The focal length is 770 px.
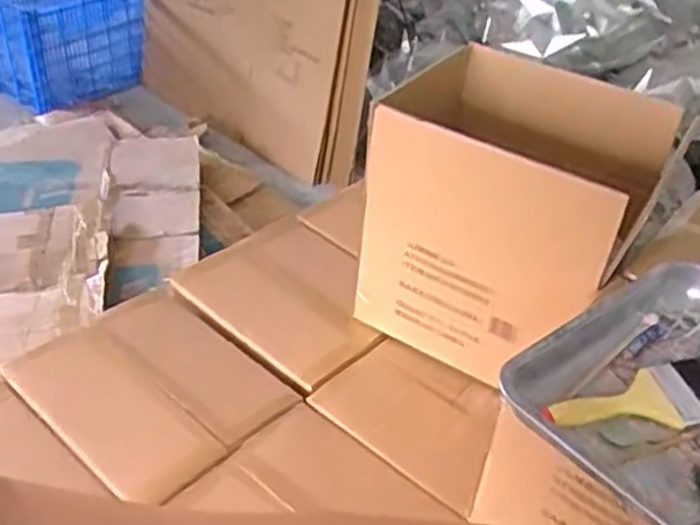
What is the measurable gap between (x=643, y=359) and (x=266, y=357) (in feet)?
1.656

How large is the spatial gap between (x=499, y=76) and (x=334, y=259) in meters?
0.362

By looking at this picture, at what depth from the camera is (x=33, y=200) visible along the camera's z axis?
2.065 metres

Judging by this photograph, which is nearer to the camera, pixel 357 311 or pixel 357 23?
pixel 357 311

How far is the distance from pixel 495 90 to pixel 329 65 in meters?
1.474

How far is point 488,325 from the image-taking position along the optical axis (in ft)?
3.320

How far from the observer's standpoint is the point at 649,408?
0.724 meters

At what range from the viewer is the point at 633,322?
0.809 metres

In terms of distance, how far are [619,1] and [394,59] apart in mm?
743

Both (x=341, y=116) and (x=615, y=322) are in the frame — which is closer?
(x=615, y=322)

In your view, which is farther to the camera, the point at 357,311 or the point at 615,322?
the point at 357,311

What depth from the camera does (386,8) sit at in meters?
2.483

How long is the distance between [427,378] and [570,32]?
63.65 inches

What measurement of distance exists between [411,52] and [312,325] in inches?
69.66

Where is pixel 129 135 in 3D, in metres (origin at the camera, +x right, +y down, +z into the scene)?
(-0.682, -0.394, 2.370)

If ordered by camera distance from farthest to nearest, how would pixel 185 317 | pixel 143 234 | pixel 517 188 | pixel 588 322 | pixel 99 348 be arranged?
1. pixel 143 234
2. pixel 185 317
3. pixel 99 348
4. pixel 517 188
5. pixel 588 322

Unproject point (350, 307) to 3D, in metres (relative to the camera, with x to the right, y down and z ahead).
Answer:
(0.001, 0.068, 1.141)

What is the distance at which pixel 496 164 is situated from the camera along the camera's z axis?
851 millimetres

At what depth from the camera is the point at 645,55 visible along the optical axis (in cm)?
247.6

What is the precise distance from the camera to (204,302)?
3.797 feet

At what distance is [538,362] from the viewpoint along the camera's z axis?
726 mm

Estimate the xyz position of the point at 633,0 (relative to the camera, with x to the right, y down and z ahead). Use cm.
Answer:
(83.7, -77.2, 226.7)

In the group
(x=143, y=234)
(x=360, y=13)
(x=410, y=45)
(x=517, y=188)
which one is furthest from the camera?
(x=410, y=45)
